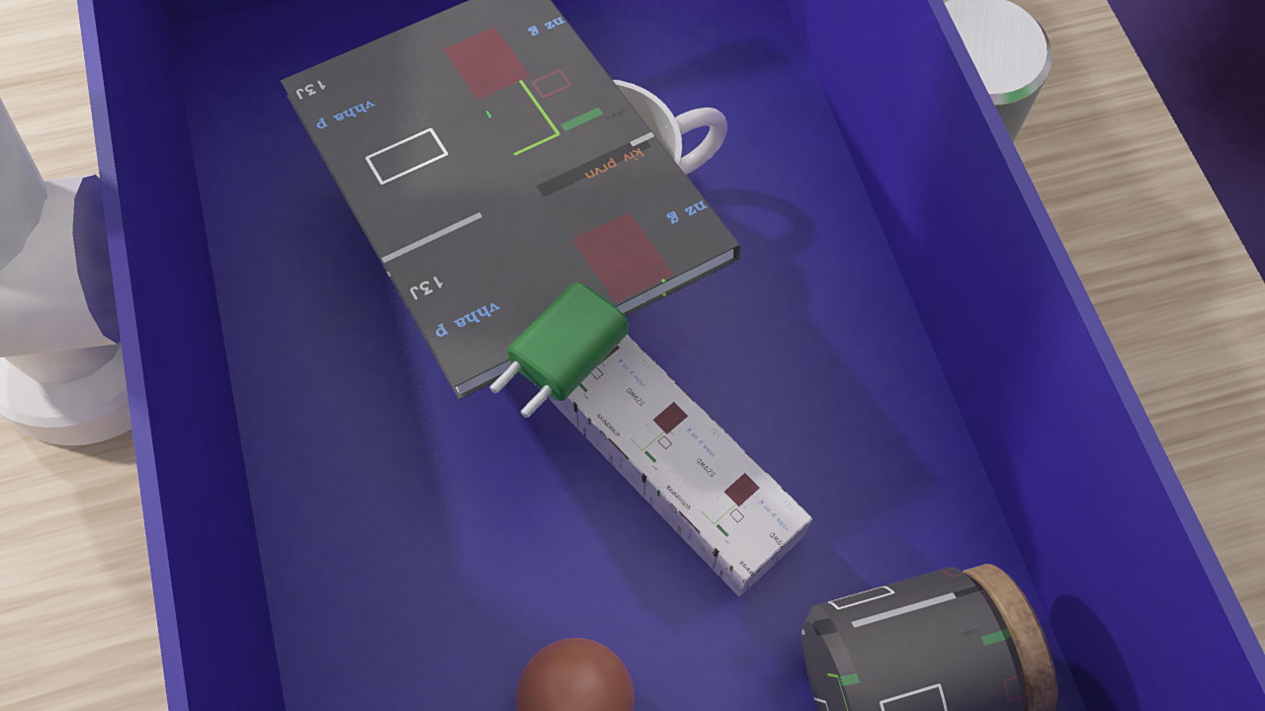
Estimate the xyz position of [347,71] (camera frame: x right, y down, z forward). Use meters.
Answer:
(-0.157, -0.156, 0.682)

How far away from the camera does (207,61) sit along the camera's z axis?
783 mm

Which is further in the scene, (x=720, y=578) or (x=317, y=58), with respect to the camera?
(x=317, y=58)

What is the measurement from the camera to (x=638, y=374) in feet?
2.161

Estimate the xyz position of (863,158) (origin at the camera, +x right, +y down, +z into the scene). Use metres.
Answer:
(0.138, -0.117, 0.740)

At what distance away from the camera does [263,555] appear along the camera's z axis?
651mm

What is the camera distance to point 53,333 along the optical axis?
1.926 feet

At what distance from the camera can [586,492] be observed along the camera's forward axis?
66.8cm

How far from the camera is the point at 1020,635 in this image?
556mm

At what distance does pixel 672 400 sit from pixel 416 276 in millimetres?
148

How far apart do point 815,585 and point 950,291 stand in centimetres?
17.1

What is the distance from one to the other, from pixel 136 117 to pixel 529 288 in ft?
0.719

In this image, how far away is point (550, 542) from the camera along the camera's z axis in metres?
0.656

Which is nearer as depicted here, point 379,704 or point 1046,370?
point 1046,370

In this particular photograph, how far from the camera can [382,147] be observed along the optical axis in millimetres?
652

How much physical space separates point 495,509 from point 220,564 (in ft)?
0.501

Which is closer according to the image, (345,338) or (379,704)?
(379,704)
